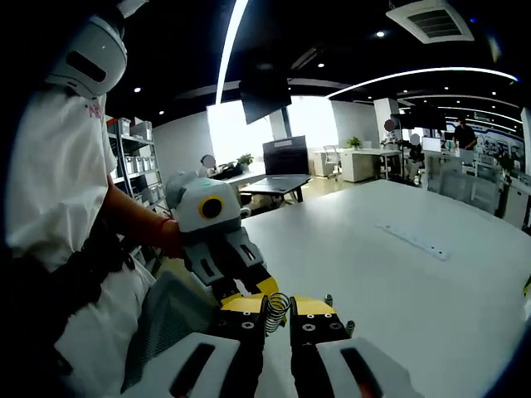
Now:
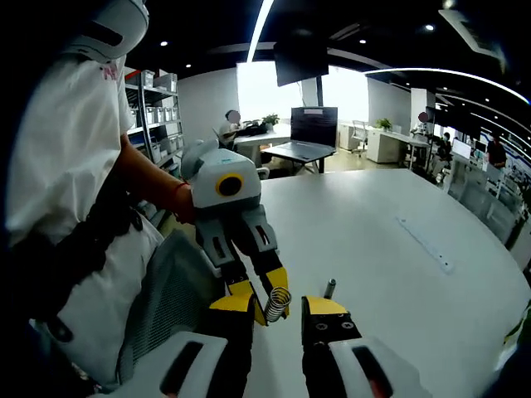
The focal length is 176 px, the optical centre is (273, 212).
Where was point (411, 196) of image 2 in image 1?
[390, 202]
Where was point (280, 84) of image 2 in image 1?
[248, 121]
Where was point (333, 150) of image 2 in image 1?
[307, 177]
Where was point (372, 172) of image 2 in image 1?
[349, 190]
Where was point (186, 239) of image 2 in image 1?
[177, 280]
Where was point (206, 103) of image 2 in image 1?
[181, 150]
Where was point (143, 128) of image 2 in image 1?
[123, 179]
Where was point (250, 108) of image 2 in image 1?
[224, 151]
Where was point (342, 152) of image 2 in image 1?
[318, 180]
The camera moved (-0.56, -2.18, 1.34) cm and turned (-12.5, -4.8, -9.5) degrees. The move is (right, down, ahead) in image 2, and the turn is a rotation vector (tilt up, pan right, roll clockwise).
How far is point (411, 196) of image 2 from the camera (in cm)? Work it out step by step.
In image 1: (390, 202)
Lens distortion: too large to triangulate
Depth ≈ 64.3 cm
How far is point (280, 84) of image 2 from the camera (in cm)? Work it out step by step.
In image 1: (248, 121)
Lens distortion: too large to triangulate
Depth ≈ 93.3 cm
